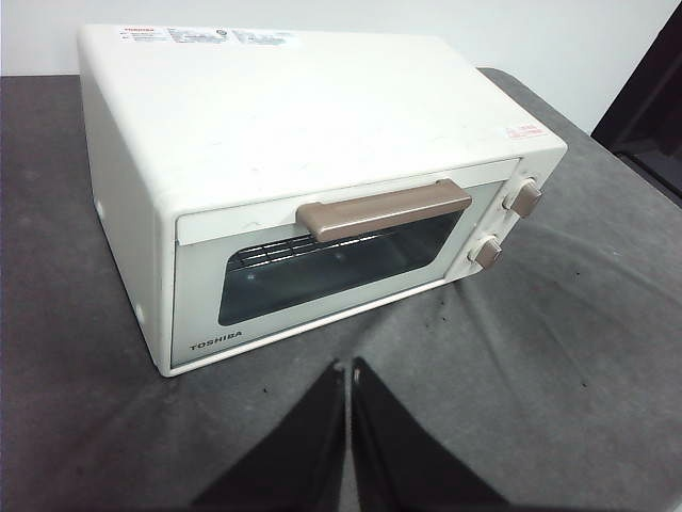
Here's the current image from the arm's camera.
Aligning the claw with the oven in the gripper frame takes 1.8 cm to the left and 0.9 cm up.
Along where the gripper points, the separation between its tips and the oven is 19.4 cm.
